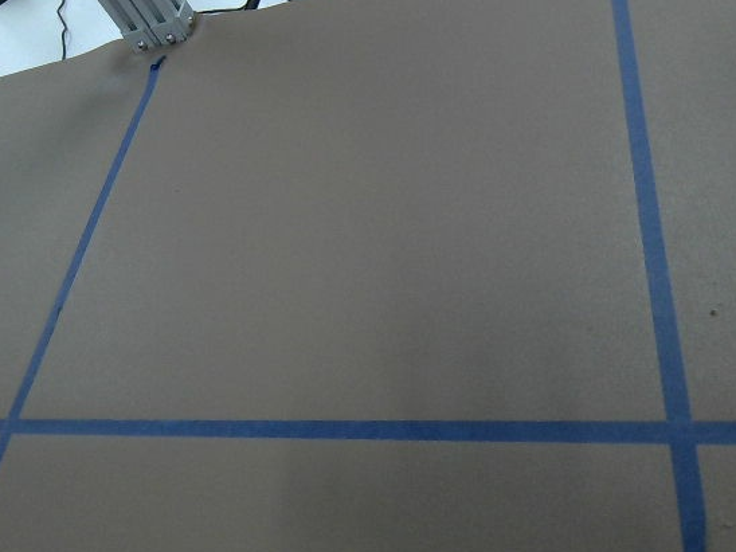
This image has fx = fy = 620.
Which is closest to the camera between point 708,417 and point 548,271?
point 708,417

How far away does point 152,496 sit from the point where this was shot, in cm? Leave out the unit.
34.1

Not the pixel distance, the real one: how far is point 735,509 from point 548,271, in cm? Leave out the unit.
13.6

